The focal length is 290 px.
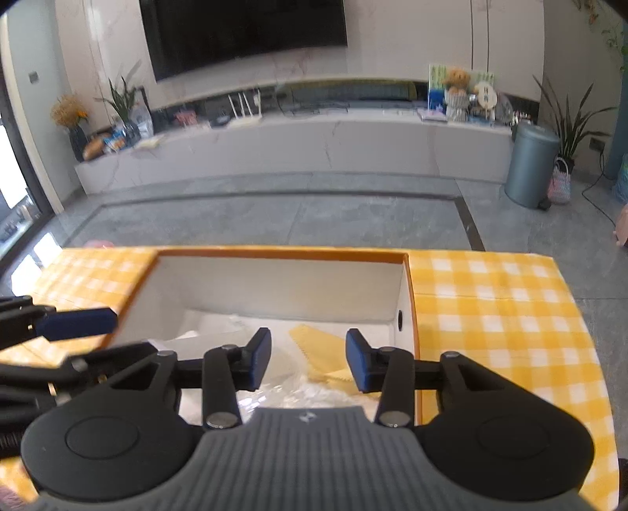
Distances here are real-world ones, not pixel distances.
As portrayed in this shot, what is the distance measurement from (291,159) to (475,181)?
40.65 inches

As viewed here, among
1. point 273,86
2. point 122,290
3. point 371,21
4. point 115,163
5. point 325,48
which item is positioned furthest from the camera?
point 115,163

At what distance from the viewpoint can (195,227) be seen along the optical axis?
1.338 metres

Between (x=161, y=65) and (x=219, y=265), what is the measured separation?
181.3cm

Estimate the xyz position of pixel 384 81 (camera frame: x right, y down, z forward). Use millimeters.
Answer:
(414, -1023, 1384)

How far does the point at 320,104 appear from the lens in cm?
155.1

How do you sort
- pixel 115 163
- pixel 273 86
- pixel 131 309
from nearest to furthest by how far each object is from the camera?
pixel 131 309, pixel 273 86, pixel 115 163

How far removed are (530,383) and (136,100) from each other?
2.400 meters

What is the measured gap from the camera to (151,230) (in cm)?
138.4

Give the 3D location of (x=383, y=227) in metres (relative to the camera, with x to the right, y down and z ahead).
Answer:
(0.298, -0.155, 1.177)

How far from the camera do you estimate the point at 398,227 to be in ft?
3.840

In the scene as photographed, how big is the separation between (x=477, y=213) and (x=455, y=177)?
333 mm

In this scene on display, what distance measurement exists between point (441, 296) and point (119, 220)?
1812mm

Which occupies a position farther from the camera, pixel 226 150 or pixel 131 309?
pixel 226 150

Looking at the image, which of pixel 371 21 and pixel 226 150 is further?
pixel 226 150

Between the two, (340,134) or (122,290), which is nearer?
(122,290)

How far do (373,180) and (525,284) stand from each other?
119.1 centimetres

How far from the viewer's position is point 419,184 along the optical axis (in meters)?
1.397

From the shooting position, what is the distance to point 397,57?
125.3 cm

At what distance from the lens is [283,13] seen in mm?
1103

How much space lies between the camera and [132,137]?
5.472 feet

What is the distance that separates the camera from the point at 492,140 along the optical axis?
1216mm

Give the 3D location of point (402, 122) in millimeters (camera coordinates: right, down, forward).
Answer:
(458, -710, 1294)
